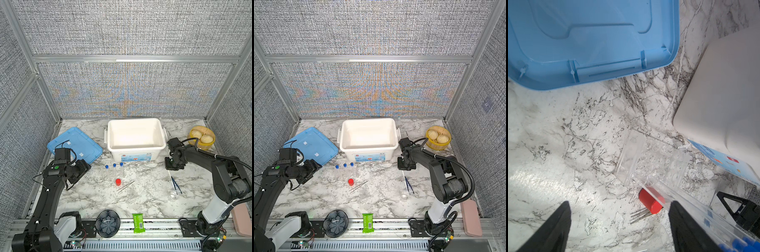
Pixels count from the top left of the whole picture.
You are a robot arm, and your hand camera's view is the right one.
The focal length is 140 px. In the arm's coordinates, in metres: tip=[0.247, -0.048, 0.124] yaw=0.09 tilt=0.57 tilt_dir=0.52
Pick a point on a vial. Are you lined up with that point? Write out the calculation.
Vial: at (650, 201)
Spot straight below the gripper: (573, 150)
Offset right in the picture ≈ 0.119 m
Offset up in the picture ≈ -0.104 m
Picture right, in the arm's axes = (cos(yaw), sin(yaw)) = (cos(0.09), sin(0.09)) = (0.996, 0.090)
Picture up, in the arm's axes = (-sin(yaw), cos(yaw)) = (-0.090, 0.996)
Move = offset right × picture right + offset up × picture up = 0.119 × (0.996, 0.090) + (-0.104) × (-0.090, 0.996) = (0.128, -0.093) m
Target = tip + move = (0.247, -0.048) + (0.128, -0.093) = (0.375, -0.141) m
Distance to move = √(0.128² + (-0.093)²) = 0.158 m
Lined up (within 0.02 m)? 0.158 ≥ 0.02, so no
